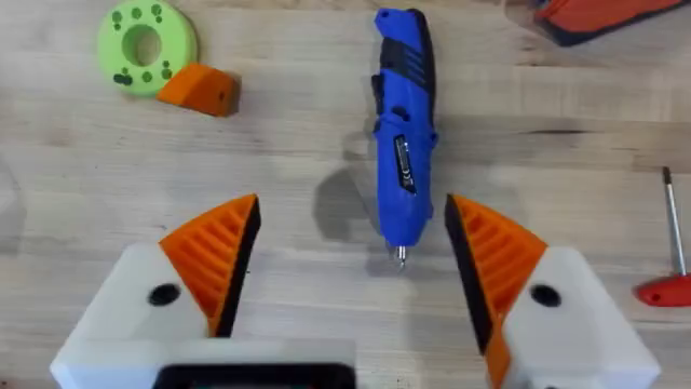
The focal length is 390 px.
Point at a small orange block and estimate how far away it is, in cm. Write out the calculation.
Location: (200, 90)
Edges: (193, 109), (205, 66)
Size in pixels = √((205 − 193)² + (109 − 66)²) = 45 px
True size ≈ 3.7 cm
Depth = focal length × true size / size in pixels = 390 × 3.7 / 45 = 32.1 cm
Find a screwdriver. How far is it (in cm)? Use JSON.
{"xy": [665, 292], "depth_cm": 35.3}
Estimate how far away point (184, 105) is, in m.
0.297
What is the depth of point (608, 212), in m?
0.364
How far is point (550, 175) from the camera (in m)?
0.364
